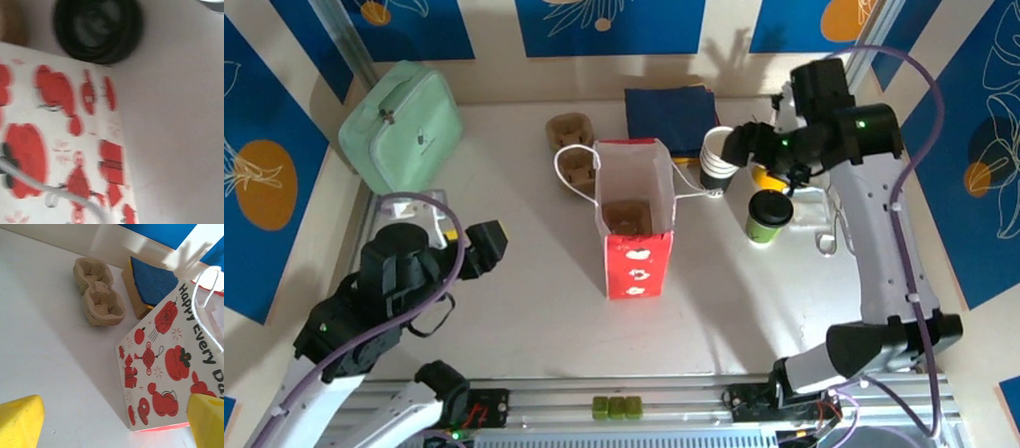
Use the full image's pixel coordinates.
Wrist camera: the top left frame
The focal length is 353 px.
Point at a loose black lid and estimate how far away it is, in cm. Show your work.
Location: (97, 19)
Opposite edges: (54, 8), (142, 30)
Apparent span = sqrt((142 - 54)^2 + (30 - 8)^2) = 91 px
True span ≈ 10.0 cm
Distance = focal length * true span / apparent span = 353 * 10.0 / 91 = 38.8 cm
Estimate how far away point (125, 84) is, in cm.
42.5
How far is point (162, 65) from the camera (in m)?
0.41
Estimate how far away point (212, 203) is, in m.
0.39
